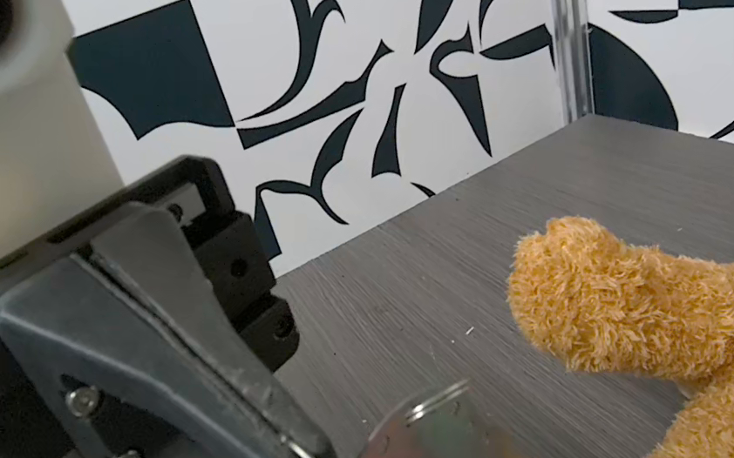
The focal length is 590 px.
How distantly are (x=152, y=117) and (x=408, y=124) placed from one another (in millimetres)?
318

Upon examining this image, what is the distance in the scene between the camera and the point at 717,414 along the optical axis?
0.890 feet

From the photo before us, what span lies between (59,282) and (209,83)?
22.24 inches

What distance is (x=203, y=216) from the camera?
183 mm

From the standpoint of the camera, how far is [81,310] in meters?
0.127

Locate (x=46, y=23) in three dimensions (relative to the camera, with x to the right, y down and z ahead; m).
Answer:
(-0.068, -0.041, 0.126)

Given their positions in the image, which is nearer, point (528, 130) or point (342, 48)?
point (342, 48)

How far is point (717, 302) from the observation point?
0.298 metres

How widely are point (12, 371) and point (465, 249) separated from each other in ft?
1.680

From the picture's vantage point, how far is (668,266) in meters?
0.302

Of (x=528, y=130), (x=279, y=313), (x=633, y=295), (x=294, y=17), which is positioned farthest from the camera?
(x=528, y=130)

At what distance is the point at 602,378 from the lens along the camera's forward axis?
411 mm

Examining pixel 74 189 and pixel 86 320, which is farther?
pixel 74 189

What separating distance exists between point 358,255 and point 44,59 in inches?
21.55

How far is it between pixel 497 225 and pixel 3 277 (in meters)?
0.547

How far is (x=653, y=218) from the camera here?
0.566 m

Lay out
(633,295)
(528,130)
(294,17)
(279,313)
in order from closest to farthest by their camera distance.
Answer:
(279,313) → (633,295) → (294,17) → (528,130)

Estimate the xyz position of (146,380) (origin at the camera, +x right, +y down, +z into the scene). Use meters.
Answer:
(-0.044, 0.028, 0.115)

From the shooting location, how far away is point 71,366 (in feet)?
0.403

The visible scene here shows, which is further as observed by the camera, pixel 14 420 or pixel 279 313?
pixel 279 313

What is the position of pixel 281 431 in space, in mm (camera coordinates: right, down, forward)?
(-16, 36, 108)

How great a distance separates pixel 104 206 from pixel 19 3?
55mm

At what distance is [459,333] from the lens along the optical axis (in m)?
0.500
